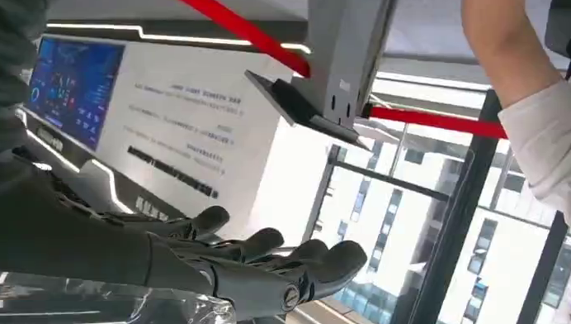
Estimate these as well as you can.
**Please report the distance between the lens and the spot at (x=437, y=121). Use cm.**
135.3 cm

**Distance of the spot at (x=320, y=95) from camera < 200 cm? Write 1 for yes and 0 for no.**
1

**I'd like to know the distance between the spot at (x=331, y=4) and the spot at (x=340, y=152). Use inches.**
111.7 in

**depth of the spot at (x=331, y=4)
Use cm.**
119.7 cm

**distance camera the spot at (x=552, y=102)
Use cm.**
60.1 cm

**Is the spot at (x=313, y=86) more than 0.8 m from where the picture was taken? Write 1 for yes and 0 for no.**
1

